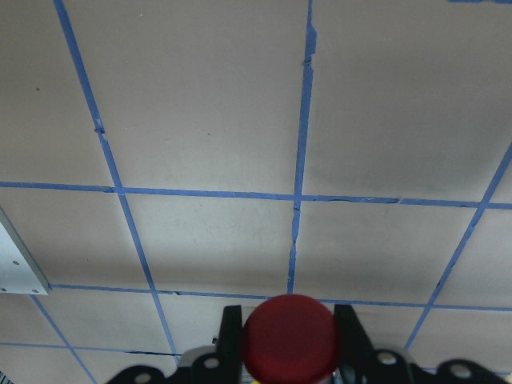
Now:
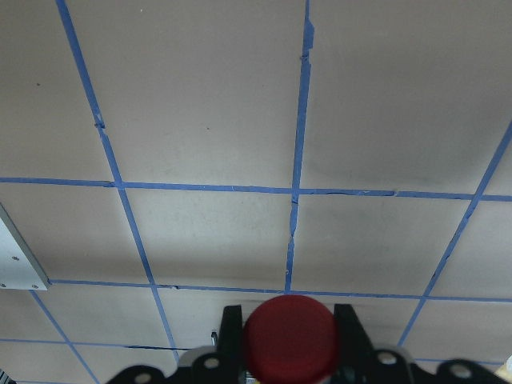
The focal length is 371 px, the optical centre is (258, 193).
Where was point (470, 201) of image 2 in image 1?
[475, 209]
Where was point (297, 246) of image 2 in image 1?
[299, 253]
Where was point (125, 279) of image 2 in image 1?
[125, 284]
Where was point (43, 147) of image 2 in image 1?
[43, 152]
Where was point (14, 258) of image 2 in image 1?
[14, 262]
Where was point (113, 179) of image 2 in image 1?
[113, 184]
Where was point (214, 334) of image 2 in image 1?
[214, 339]
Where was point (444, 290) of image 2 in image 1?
[449, 299]
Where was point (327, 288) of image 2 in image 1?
[330, 295]
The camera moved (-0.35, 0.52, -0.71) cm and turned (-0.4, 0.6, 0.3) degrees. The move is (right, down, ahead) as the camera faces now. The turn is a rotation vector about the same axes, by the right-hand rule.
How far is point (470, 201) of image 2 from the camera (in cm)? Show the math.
Same point in image 1: (475, 209)
Lens distortion: small
Corrected for the turn = (475, 209) rotated by (0.4, -0.6, -0.3) degrees = (470, 205)
Shift in y = 205 - 201 = 4 px, too small to triangulate
Estimated depth: about 49.5 cm
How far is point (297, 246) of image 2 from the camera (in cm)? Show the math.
Same point in image 1: (299, 253)
Lens distortion: small
Corrected for the turn = (299, 253) rotated by (0.4, -0.6, -0.3) degrees = (295, 250)
Shift in y = 250 - 246 = 4 px, too small to triangulate
Estimated depth: about 57.2 cm
